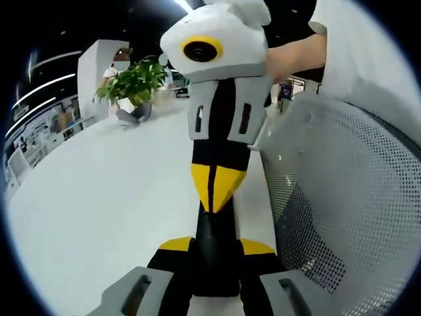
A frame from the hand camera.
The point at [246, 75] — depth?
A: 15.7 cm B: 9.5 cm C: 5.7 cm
B
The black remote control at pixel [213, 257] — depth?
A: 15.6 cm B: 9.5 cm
B
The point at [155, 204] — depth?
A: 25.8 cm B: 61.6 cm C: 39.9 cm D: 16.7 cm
D
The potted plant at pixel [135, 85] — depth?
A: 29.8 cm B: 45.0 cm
B
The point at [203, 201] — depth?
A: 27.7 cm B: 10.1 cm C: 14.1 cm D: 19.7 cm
C
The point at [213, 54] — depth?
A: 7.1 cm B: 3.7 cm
A
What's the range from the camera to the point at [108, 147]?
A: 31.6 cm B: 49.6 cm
A
